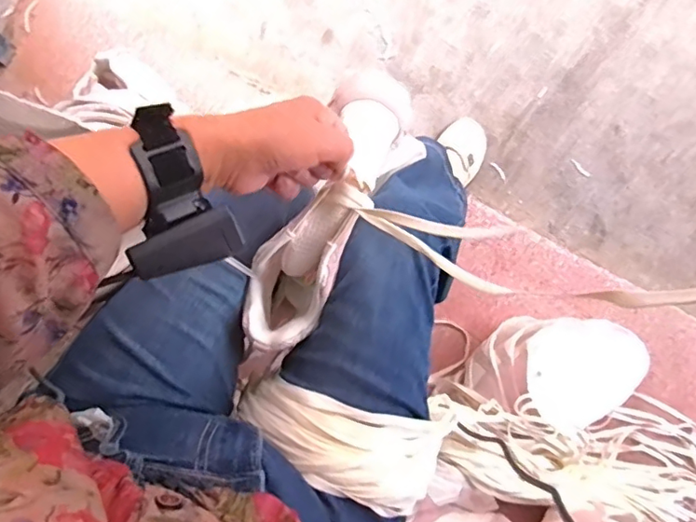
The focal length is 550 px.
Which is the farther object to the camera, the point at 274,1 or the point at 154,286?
the point at 274,1

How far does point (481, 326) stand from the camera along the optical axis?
0.93 meters

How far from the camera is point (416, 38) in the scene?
1.00 m

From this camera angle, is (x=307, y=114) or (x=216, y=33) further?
(x=216, y=33)

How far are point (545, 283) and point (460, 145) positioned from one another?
272mm

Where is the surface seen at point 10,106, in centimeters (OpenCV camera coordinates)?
(-22.7, -10.4, 36.9)

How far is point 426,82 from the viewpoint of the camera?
98.4cm

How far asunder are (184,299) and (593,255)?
0.76m

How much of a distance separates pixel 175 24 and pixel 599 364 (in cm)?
89.9

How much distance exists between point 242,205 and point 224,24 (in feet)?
2.15

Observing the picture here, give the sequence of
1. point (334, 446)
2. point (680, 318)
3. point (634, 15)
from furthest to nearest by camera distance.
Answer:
1. point (634, 15)
2. point (680, 318)
3. point (334, 446)

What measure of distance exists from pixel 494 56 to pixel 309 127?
76.0 centimetres

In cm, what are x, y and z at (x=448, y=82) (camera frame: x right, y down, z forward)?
(17.9, -31.8, 99.2)

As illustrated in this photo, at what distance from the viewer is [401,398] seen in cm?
46.4

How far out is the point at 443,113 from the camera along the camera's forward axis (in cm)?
97.7

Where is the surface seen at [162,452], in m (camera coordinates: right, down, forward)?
(-0.121, 0.125, 0.357)

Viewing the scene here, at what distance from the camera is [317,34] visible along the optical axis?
39.22 inches

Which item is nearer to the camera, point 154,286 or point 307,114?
point 307,114

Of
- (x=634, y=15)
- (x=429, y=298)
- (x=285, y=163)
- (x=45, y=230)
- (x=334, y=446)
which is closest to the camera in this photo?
(x=45, y=230)

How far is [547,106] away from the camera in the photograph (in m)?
1.00

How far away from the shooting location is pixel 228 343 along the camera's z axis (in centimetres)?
49.3

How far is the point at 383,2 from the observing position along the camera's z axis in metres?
1.01

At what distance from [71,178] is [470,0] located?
938 millimetres
